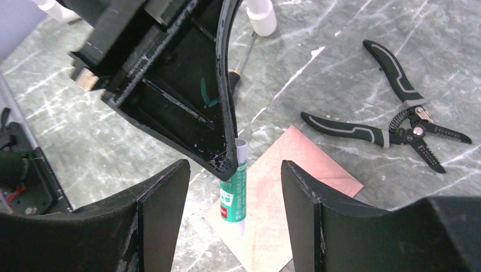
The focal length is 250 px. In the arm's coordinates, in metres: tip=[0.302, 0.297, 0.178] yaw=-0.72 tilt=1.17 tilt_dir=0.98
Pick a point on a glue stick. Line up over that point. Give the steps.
Glue stick: pixel (234, 186)
Spot straight below the gripper: (239, 167)
Error right in the image ≈ -0.008 m
Error up in the image ≈ -0.011 m
Image right, in the arm's axes = (cos(yaw), sin(yaw)) = (cos(-0.72), sin(-0.72)) = (0.752, -0.659)
Image up, in the arm's axes = (-sin(yaw), cos(yaw)) = (0.659, 0.752)
Move = error right × image right + error up × image up = -0.008 × (0.752, -0.659) + (-0.011) × (0.659, 0.752) = (-0.013, -0.003) m
New position = tip + move = (0.302, 0.297) + (-0.013, -0.003) = (0.289, 0.294) m
Distance to move = √((-0.013)² + (-0.003)²) = 0.013 m
Lined up before the move (within 0.02 m)? 0.013 < 0.02, so yes
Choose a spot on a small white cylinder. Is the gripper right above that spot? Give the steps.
Small white cylinder: pixel (261, 13)
Spot straight below the gripper: (239, 167)
Error right in the image ≈ -0.006 m (as if seen from straight overhead; perspective puts the point's pixel right of the landing spot)
Error up in the image ≈ 0.212 m
Image right, in the arm's axes = (cos(yaw), sin(yaw)) = (cos(-0.72), sin(-0.72)) = (0.752, -0.659)
Image up, in the arm's axes = (-sin(yaw), cos(yaw)) = (0.659, 0.752)
Move = error right × image right + error up × image up = -0.006 × (0.752, -0.659) + 0.212 × (0.659, 0.752) = (0.135, 0.163) m
New position = tip + move = (0.302, 0.297) + (0.135, 0.163) = (0.437, 0.460) m
Distance to move = √(0.135² + 0.163²) = 0.212 m
Lined up (within 0.02 m)? 0.212 ≥ 0.02, so no
